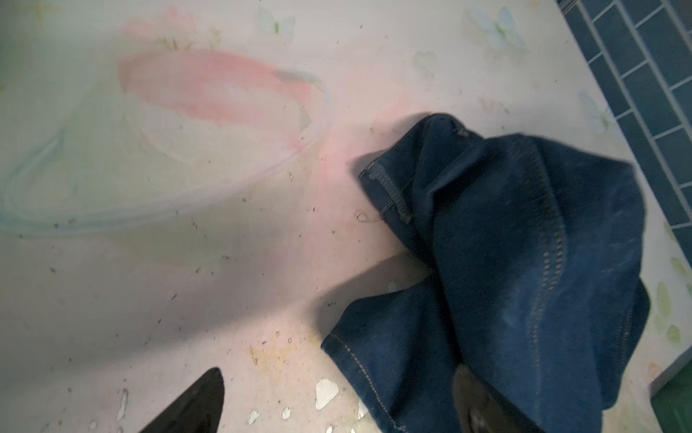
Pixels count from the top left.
| distance between the surface at (x=359, y=140) and the surface at (x=478, y=319) | 18.9 centimeters |
| closest between the surface at (x=359, y=140) and the surface at (x=509, y=147) | the surface at (x=509, y=147) |
| extra depth of the surface at (x=199, y=20) over the surface at (x=478, y=319) | 9.1 centimeters |
| depth at the surface at (x=395, y=393) | 17.5 centimeters |
